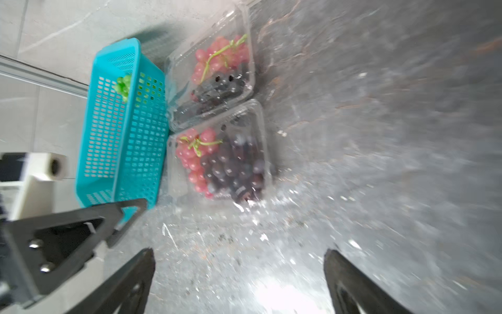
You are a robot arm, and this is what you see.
sideways move needed to align with the teal basket seen at 124,134? 0.210 meters to the left or so.
The teal basket seen at 124,134: still ahead of the fingertips after they advance 0.5 meters in the direction they face? Write 1 for yes and 0 for no. 0
